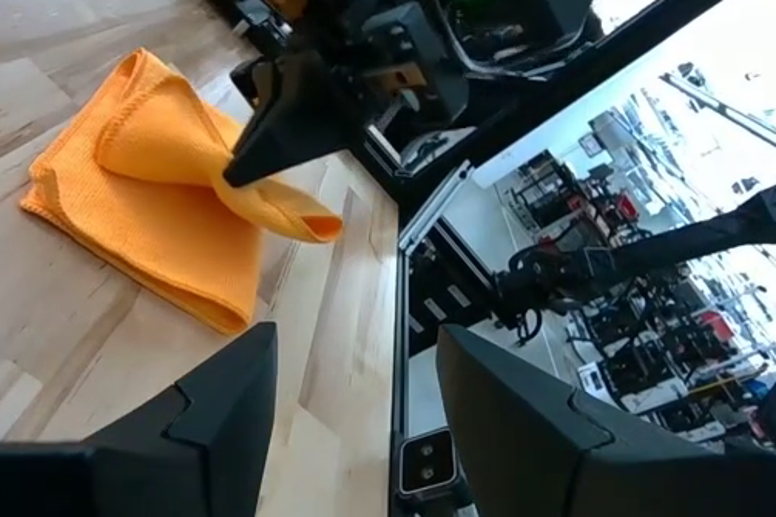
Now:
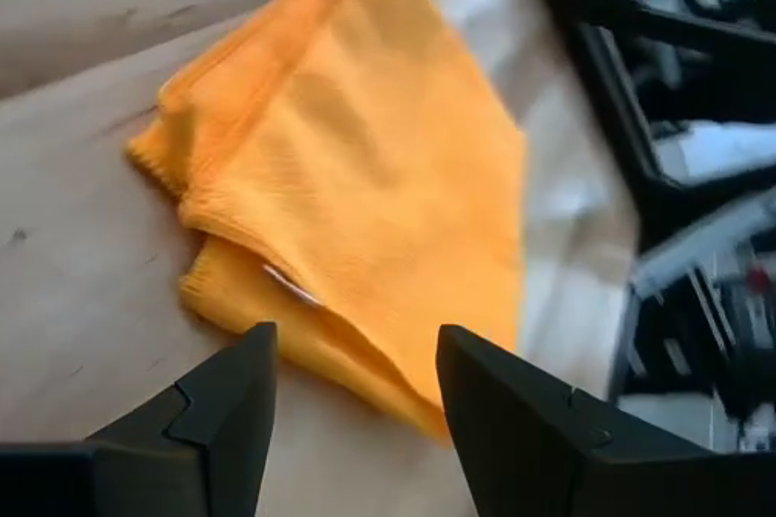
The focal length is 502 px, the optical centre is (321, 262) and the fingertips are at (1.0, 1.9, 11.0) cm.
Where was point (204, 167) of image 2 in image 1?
[71, 205]
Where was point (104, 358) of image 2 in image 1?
[41, 315]
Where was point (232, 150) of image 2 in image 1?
[81, 195]
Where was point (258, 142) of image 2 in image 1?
[95, 189]
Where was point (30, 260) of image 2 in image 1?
out of view
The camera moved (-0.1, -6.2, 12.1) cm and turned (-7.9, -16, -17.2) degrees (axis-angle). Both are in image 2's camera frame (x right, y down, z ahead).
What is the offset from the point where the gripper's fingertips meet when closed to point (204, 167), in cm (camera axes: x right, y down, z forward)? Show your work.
Match in image 1: (71, 205)
Lens distortion: small
Without the rotation = (71, 205) rotated by (7.9, 16, 17.2) degrees = (257, 94)
Disparity in y = 94 - 167 = -73 px
Pixels from centre = 94 - 262 = -168 px
Depth = (focal length · move down - pixels from centre · move ahead) / disparity = (502 · (-6.2) - (-168) · 12.1) / (-73) = (-3112.4 - (-2032.8)) / (-73) = -1079.6 / (-73) = 14.8 cm
Right of the camera = (x - centre x) · depth / focal length = (204 - 321) · 14.8 / 502 = -3.4 cm
Down from the camera = (y - centre y) · depth / focal length = (167 - 262) · 14.8 / 502 = -2.8 cm
Offset = (right, down, depth) - fingertips = (-3.4, -2.8, 14.8) - (1.0, 1.9, 11.0) = (-4.4, -4.7, 3.8) cm
Between the fingers? no
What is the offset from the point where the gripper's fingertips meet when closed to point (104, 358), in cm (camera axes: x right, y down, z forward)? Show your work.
Match in image 1: (41, 315)
Lens distortion: small
Without the rotation = (41, 315) rotated by (7.9, 16, 17.2) degrees = (208, 187)
Disparity in y = 187 - 358 = -171 px
Pixels from centre = 187 - 262 = -75 px
Depth = (focal length · move down - pixels from centre · move ahead) / disparity = (502 · (-6.2) - (-75) · 12.1) / (-171) = (-3112.4 - (-907.5)) / (-171) = -2204.9 / (-171) = 12.9 cm
Right of the camera = (x - centre x) · depth / focal length = (104 - 321) · 12.9 / 502 = -5.6 cm
Down from the camera = (y - centre y) · depth / focal length = (358 - 262) · 12.9 / 502 = 2.5 cm
Offset = (right, down, depth) - fingertips = (-5.6, 2.5, 12.9) - (1.0, 1.9, 11.0) = (-6.6, 0.6, 1.9) cm
Between the fingers? no
